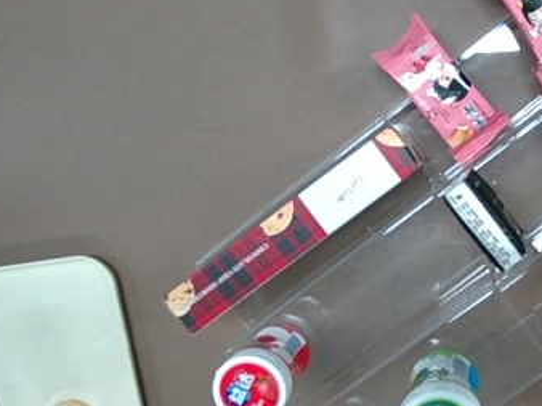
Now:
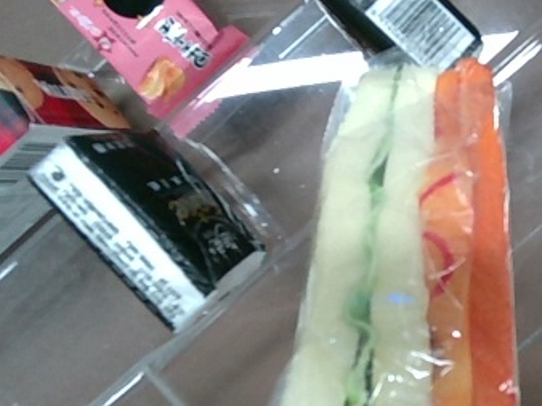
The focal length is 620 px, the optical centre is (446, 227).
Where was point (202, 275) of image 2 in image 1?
[521, 246]
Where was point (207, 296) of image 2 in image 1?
[522, 256]
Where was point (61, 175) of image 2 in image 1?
[460, 197]
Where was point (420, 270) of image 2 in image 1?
out of view
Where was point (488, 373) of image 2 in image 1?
out of view
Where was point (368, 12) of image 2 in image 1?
out of view
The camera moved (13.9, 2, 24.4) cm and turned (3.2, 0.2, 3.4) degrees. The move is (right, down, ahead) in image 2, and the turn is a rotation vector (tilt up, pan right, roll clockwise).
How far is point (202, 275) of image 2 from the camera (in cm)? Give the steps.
Match in image 1: (521, 246)
Lens distortion: small
Without the rotation = (521, 246) rotated by (-3.2, -0.2, -3.4) degrees = (521, 276)
Shift in x = 521 - 202 = 319 px
Pixels from centre = 521 - 446 = 75 px
Depth = (focal length * move right - pixels from centre * move ahead) / shift = (620 * 13.9 - 75 * 24.4) / 319 = (8618 - 1830) / 319 = 6788 / 319 = 21.3 cm
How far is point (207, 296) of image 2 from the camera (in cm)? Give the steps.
Match in image 1: (522, 256)
Lens distortion: small
Without the rotation = (522, 256) rotated by (-3.2, -0.2, -3.4) degrees = (523, 286)
Shift in x = 523 - 207 = 316 px
Pixels from centre = 523 - 446 = 77 px
Depth = (focal length * move right - pixels from centre * move ahead) / shift = (620 * 13.9 - 77 * 24.4) / 316 = (8618 - 1878.8) / 316 = 6739.2 / 316 = 21.3 cm
